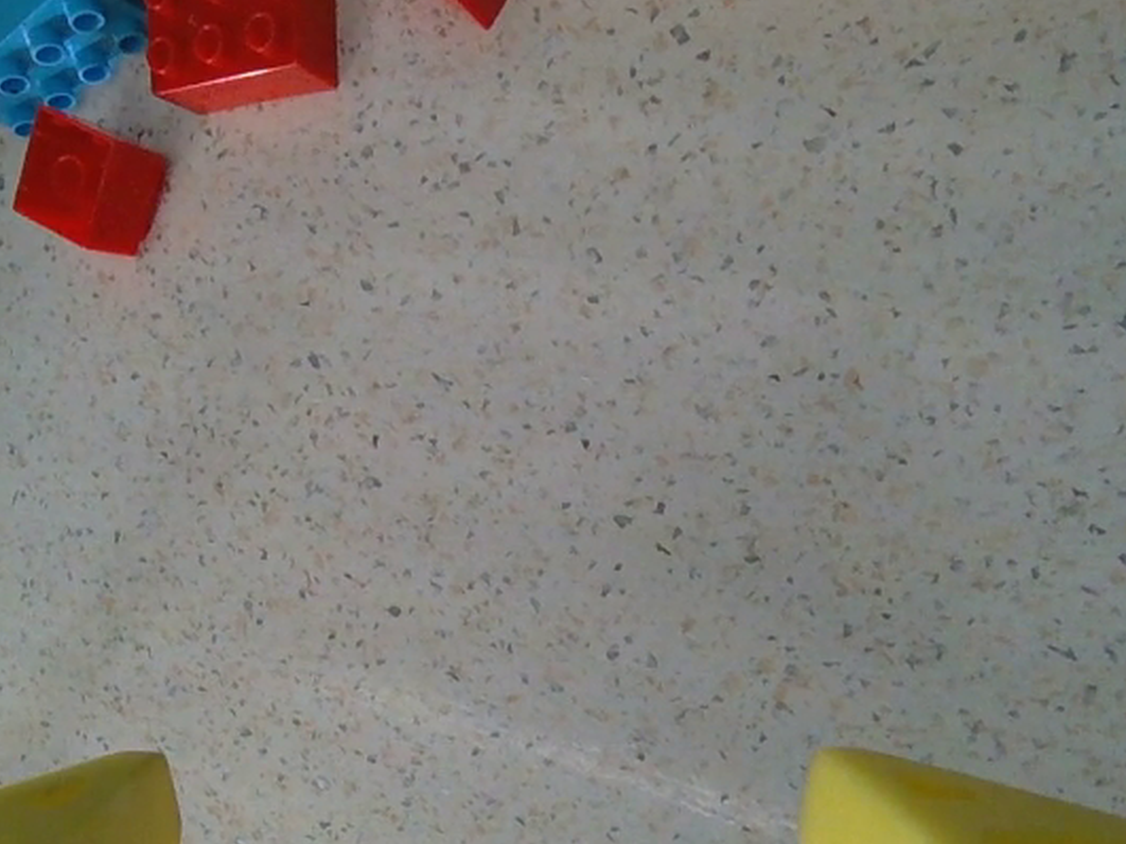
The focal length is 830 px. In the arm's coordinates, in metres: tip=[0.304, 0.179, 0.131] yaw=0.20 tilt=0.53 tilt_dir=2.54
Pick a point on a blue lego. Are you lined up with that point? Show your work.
Blue lego: pixel (34, 34)
Where the gripper would land: (670, 584)
Error right in the image ≈ -0.166 m
Error up in the image ≈ 0.148 m
Image right, in the arm's axes = (cos(yaw), sin(yaw)) = (cos(0.20), sin(0.20)) = (0.980, 0.199)
Image up, in the arm's axes = (-sin(yaw), cos(yaw)) = (-0.199, 0.980)
Move = error right · image right + error up · image up = -0.166 · (0.980, 0.199) + 0.148 · (-0.199, 0.980) = (-0.192, 0.112) m
New position = tip + move = (0.304, 0.179) + (-0.192, 0.112) = (0.112, 0.291) m
Length of the move = √((-0.192)² + 0.112²) = 0.222 m
Lined up (within 0.02 m)? 0.222 ≥ 0.02, so no
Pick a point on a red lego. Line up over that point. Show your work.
Red lego: pixel (242, 34)
Where the gripper would land: (670, 584)
Error right in the image ≈ -0.102 m
Error up in the image ≈ 0.138 m
Image right, in the arm's axes = (cos(yaw), sin(yaw)) = (cos(0.20), sin(0.20)) = (0.980, 0.199)
Image up, in the arm's axes = (-sin(yaw), cos(yaw)) = (-0.199, 0.980)
Move = error right · image right + error up · image up = -0.102 · (0.980, 0.199) + 0.138 · (-0.199, 0.980) = (-0.127, 0.115) m
New position = tip + move = (0.304, 0.179) + (-0.127, 0.115) = (0.177, 0.294) m
Length of the move = √((-0.127)² + 0.115²) = 0.171 m
Already lined up (within 0.02 m)? 0.171 ≥ 0.02, so no
